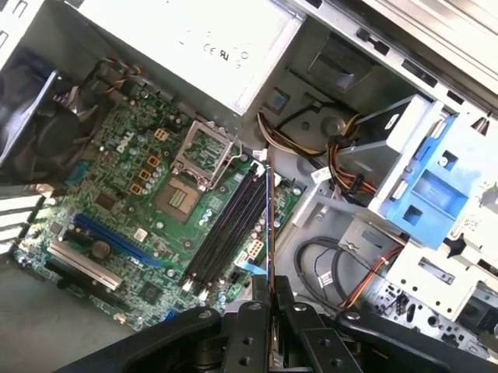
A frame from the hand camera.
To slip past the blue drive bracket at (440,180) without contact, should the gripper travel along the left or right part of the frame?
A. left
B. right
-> A
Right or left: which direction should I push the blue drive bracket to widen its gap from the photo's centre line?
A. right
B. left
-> A
